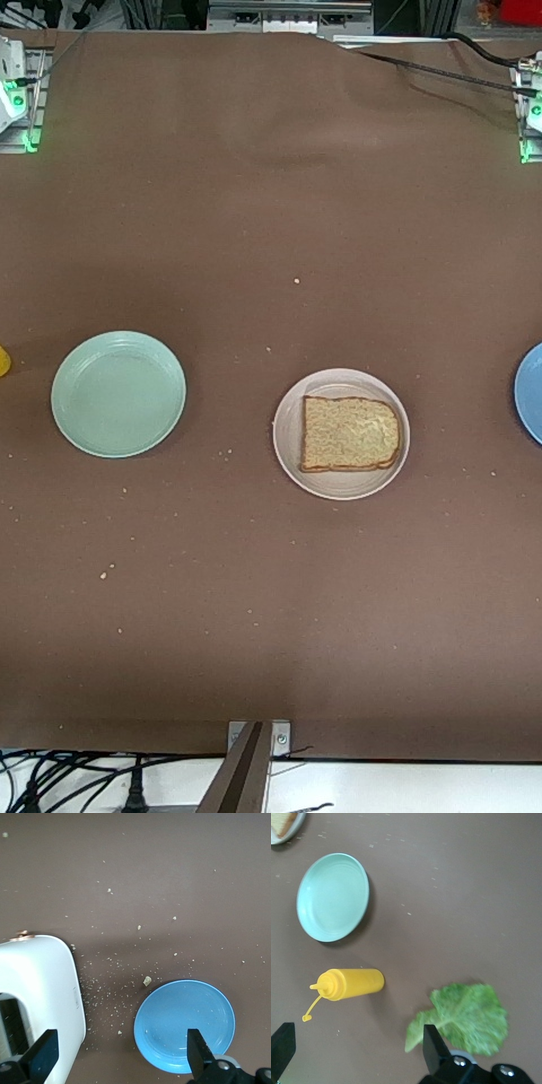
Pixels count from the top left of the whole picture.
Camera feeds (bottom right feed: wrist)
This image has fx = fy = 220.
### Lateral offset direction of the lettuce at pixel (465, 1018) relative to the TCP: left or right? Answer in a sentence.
To center on the lettuce at pixel (465, 1018), the arm must translate right.

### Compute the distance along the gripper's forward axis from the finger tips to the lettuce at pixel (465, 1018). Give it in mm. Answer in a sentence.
The remaining forward travel before the fingers are even with the lettuce at pixel (465, 1018) is 171 millimetres.

